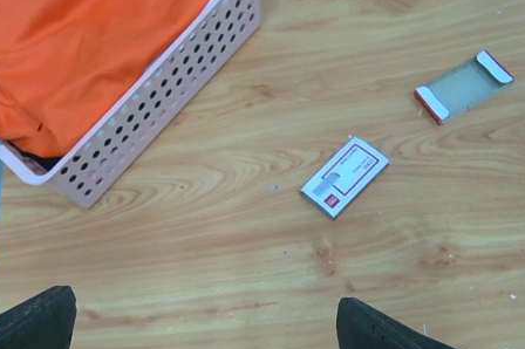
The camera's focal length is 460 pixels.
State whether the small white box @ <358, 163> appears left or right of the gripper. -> right
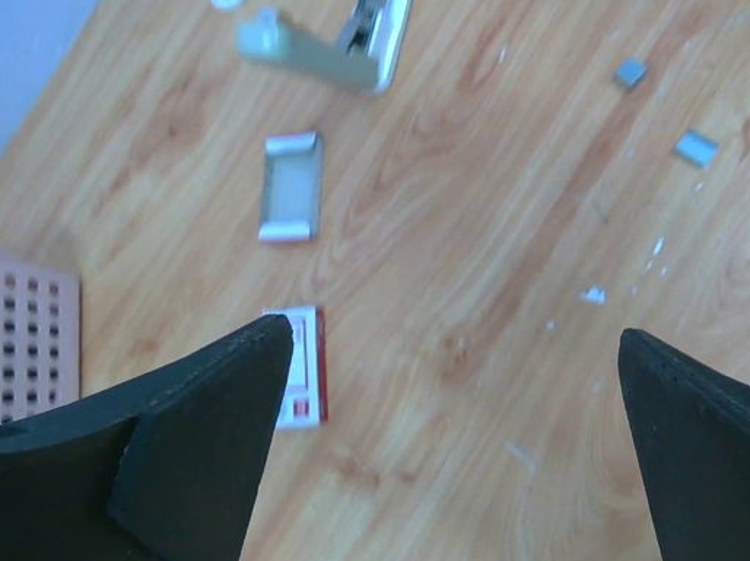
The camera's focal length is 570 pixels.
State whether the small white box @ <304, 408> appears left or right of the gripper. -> left
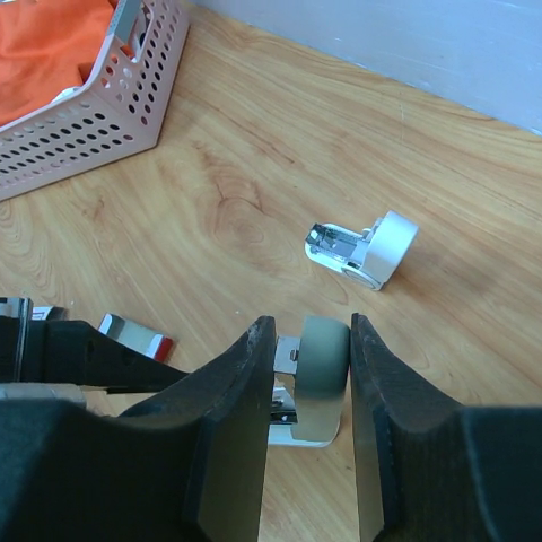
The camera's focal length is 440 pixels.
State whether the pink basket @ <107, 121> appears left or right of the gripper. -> left
